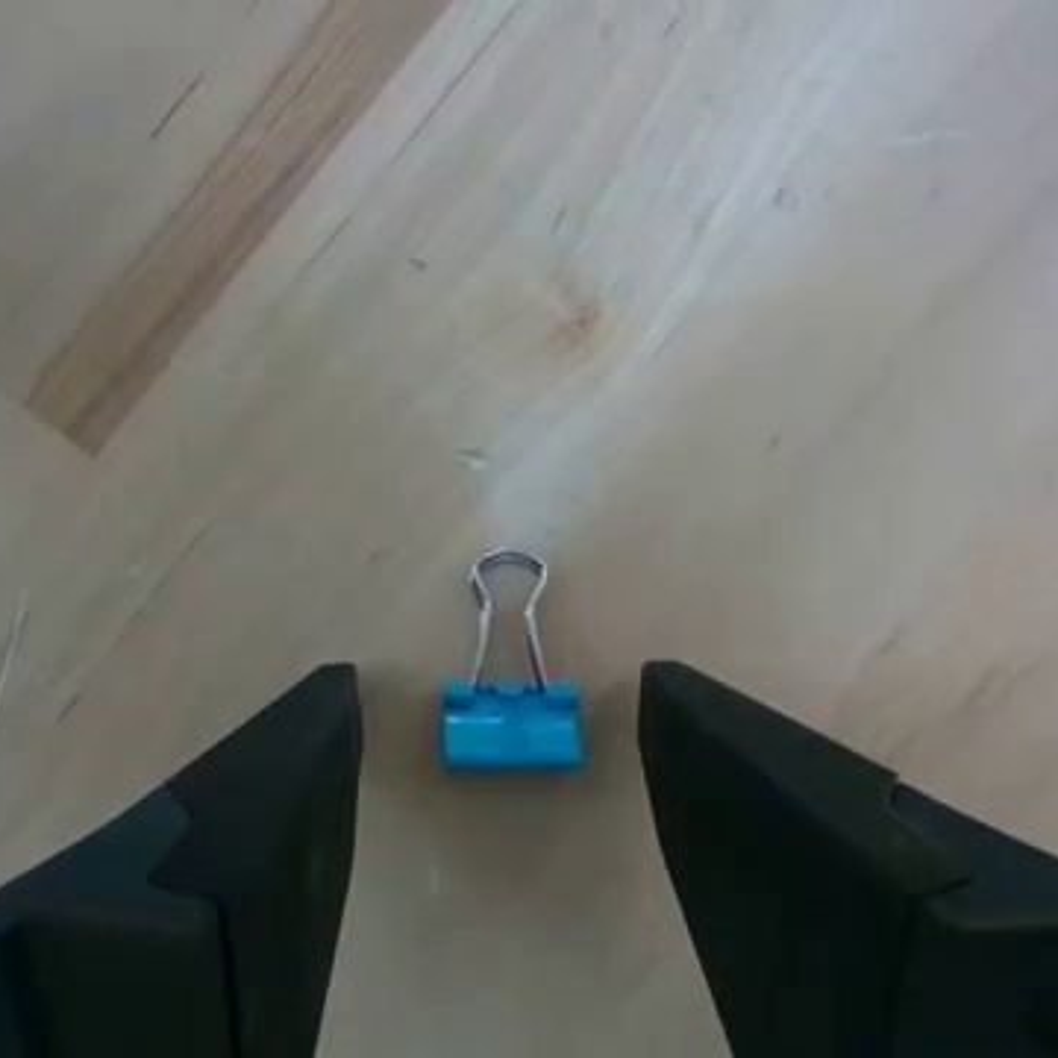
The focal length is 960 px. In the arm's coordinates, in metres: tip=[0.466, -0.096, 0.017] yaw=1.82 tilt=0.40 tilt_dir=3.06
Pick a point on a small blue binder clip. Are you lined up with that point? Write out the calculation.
Small blue binder clip: pixel (506, 724)
Going straight down, the gripper lands at: (495, 701)
Gap right in the picture ~ 0.001 m
Gap up in the picture ~ -0.002 m
Picture right, in the arm's axes = (cos(yaw), sin(yaw)) = (cos(1.82), sin(1.82)) = (-0.247, 0.969)
Picture up, in the arm's axes = (-sin(yaw), cos(yaw)) = (-0.969, -0.247)
Move = gap right * picture right + gap up * picture up = 0.001 * (-0.247, 0.969) + (-0.002) * (-0.969, -0.247) = (0.002, 0.001) m
Goal = tip + move = (0.466, -0.096) + (0.002, 0.001) = (0.468, -0.095) m
Length of the move = sqrt(0.002**2 + 0.001**2) = 0.002 m
Lined up (within 0.02 m)? 0.002 < 0.02, so yes
